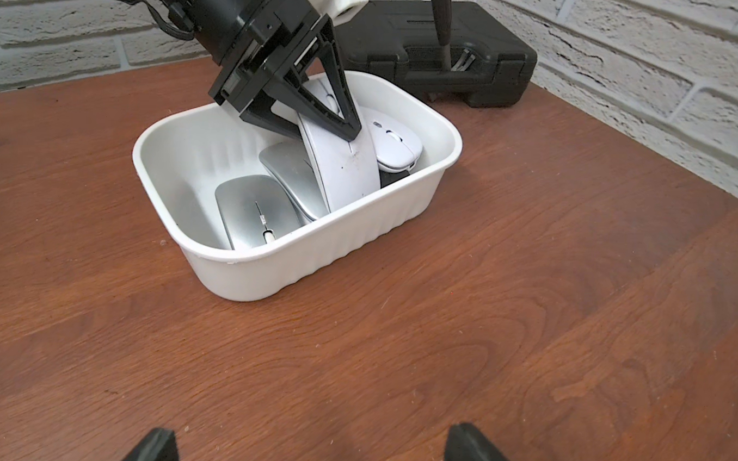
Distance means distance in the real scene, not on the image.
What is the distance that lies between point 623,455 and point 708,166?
376mm

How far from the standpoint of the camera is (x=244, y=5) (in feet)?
0.734

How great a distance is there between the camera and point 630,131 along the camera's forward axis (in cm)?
52.1

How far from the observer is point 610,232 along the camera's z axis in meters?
0.366

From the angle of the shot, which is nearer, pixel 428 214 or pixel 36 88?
pixel 428 214

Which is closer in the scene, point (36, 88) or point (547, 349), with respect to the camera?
point (547, 349)

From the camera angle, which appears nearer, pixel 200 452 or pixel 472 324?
pixel 200 452

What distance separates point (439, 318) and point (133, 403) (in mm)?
204

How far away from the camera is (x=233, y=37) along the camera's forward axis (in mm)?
227

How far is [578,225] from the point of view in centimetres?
36.5

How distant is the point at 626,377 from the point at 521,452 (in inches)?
3.89

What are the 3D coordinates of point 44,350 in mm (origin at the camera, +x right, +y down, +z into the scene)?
(-205, 71, 201)

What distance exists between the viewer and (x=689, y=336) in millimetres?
302

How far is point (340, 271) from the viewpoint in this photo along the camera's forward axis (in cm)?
28.1

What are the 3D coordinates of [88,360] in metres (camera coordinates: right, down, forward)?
(-0.175, 0.076, 0.203)

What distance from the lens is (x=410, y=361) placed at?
0.803 feet

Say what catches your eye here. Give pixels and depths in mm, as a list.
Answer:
- bench (542, 313): 291 mm
- box (318, 253): 253 mm
- mouse (347, 168): 289 mm

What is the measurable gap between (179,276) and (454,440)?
225 mm
